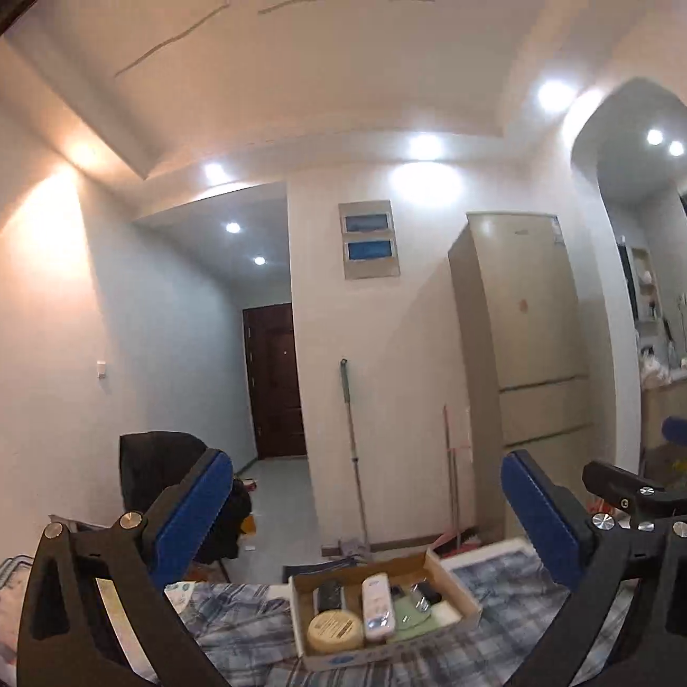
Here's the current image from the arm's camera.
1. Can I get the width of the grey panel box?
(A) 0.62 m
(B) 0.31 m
B
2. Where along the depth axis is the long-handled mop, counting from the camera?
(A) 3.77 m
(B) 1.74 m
B
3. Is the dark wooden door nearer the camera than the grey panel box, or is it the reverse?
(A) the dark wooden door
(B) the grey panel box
B
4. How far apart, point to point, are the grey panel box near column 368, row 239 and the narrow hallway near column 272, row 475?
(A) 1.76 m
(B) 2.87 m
B
